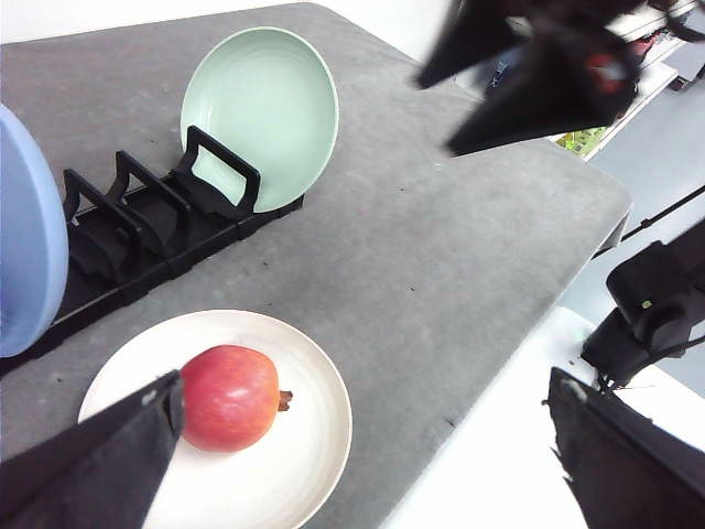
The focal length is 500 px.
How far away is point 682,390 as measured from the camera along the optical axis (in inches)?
22.45

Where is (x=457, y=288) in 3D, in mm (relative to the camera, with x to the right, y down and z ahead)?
(108, 29, 594)

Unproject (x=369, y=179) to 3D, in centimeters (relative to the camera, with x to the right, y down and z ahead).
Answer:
(0.4, -11.9, 70.0)

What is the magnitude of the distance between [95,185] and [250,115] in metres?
0.190

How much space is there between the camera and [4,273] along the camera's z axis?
39.3 centimetres

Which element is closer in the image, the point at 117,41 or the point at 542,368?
the point at 542,368

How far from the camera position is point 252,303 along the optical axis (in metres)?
0.505

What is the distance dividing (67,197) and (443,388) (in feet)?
1.325

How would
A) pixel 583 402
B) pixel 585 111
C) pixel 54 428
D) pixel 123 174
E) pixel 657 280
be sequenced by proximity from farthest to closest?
1. pixel 123 174
2. pixel 657 280
3. pixel 54 428
4. pixel 585 111
5. pixel 583 402

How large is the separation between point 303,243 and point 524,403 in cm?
29.5

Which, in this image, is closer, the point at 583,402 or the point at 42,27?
the point at 583,402

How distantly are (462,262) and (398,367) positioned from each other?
19.0 centimetres

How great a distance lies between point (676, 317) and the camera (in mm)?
454

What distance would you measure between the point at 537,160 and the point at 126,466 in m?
0.868

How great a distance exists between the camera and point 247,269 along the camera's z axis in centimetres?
53.3

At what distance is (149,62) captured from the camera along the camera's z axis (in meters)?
0.761

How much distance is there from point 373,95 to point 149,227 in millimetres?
505

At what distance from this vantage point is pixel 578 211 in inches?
30.86

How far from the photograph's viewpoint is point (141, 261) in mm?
469

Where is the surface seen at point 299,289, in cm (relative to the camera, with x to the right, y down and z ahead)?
(-7.2, 2.7, 53.3)

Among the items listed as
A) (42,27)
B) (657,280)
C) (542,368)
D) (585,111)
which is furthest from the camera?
(42,27)

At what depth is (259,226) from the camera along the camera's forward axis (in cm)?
57.7

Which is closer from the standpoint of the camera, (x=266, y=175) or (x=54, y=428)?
(x=54, y=428)
